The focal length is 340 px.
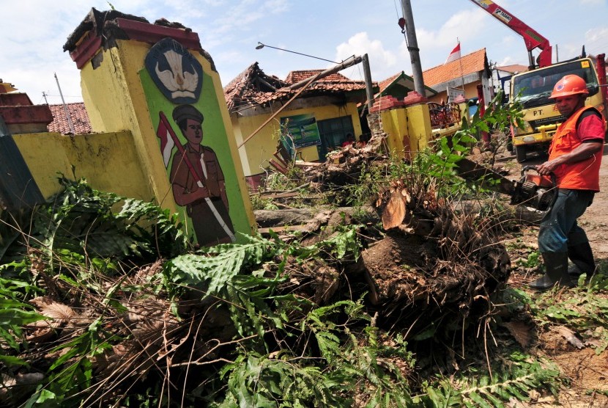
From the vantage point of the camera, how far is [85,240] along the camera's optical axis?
2508 mm

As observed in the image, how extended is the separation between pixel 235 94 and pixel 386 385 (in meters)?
12.5

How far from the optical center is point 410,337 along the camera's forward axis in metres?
2.54

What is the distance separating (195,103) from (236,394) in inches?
154

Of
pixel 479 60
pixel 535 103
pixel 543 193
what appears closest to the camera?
pixel 543 193

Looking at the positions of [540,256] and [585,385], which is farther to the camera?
[540,256]

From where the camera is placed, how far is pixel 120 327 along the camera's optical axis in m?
1.84

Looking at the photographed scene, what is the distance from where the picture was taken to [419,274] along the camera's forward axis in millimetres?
2562

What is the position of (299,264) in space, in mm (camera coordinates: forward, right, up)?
(2357, -33, -425)

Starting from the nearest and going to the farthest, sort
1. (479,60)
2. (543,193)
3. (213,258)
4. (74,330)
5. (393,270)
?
(74,330), (213,258), (393,270), (543,193), (479,60)

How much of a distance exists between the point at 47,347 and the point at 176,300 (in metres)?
0.64

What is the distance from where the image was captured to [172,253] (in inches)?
106

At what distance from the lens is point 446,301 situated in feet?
8.13

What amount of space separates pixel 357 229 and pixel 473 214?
1.03 metres

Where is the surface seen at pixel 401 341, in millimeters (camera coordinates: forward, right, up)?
(2287, 667, -936)

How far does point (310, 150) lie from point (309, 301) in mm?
12145

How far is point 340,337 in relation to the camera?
2281 millimetres

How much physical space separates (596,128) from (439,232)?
1.80 metres

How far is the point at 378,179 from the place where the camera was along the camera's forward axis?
3057mm

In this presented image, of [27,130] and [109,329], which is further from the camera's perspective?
[27,130]

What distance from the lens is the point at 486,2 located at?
12.1m

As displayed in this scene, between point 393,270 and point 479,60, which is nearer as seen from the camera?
point 393,270

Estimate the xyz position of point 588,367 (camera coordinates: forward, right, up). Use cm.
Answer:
(234, 198, -114)
